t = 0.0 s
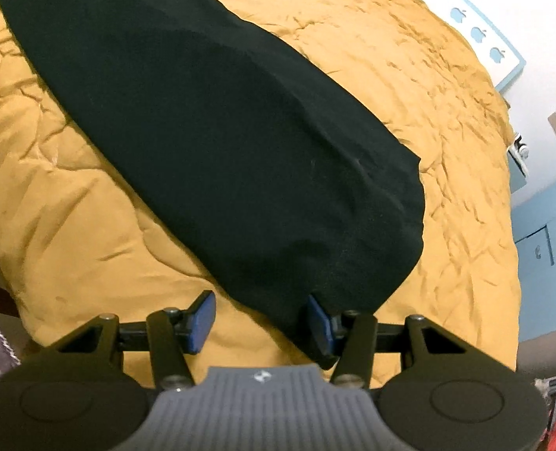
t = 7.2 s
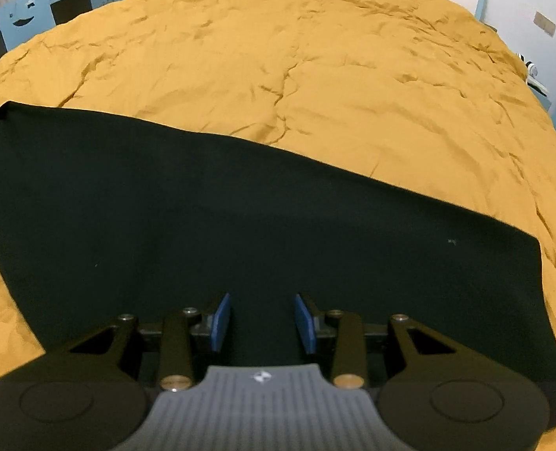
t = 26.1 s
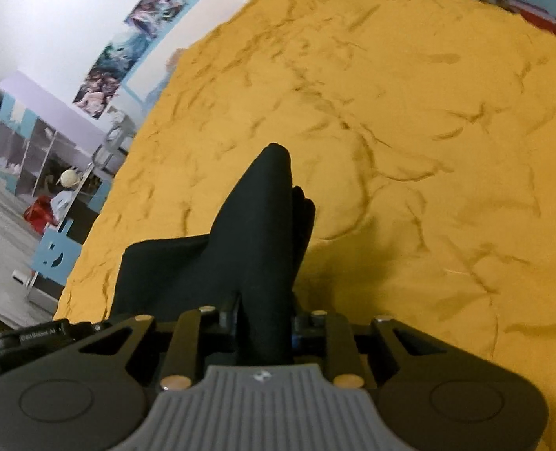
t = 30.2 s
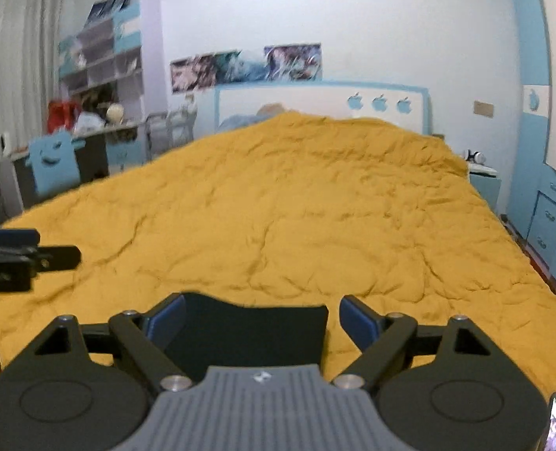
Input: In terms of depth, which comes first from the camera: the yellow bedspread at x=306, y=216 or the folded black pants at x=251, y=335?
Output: the folded black pants
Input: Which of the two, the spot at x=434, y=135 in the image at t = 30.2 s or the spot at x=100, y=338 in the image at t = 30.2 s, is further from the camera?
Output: the spot at x=434, y=135 in the image at t = 30.2 s
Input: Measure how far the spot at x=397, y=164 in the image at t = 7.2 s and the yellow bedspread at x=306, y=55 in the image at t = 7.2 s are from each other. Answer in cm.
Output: roughly 29.8 centimeters
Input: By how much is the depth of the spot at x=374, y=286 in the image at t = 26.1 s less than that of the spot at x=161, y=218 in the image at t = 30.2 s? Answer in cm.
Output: 59.4 centimeters
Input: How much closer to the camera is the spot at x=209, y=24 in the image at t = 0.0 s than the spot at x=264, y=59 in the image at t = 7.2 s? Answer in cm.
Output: 14.0 centimeters
